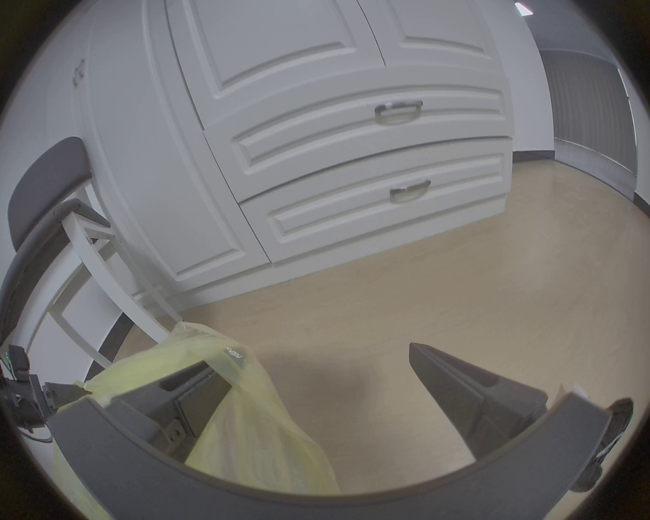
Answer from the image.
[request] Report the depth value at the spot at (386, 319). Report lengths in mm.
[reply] 324 mm.
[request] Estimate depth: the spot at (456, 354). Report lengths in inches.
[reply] 8.7 in.
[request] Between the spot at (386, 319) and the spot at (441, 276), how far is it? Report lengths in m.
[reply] 0.167 m.
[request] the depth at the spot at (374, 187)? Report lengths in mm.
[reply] 379 mm.
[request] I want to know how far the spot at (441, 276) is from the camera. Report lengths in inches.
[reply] 14.0 in.
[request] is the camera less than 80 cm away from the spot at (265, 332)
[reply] Yes.
